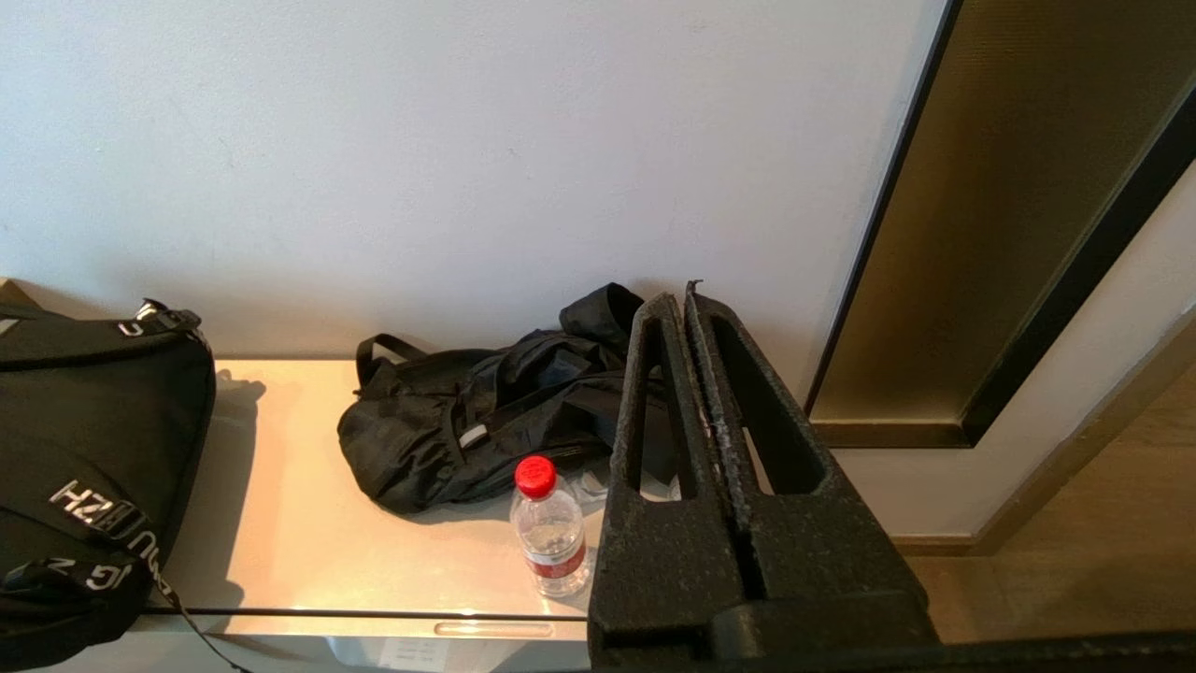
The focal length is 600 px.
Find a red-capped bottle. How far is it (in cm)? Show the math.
Pixel: (546, 512)
Opposite edges: (519, 537), (581, 514)
Span in the image = √((581 - 519)² + (537 - 514)²) = 66 px
Physical span ≈ 5.5 cm
Depth = focal length × physical span / span in the image = 600 × 5.5 / 66 = 50.0 cm
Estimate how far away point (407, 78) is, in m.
0.542
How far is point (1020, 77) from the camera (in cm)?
52.5
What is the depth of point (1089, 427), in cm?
95.5
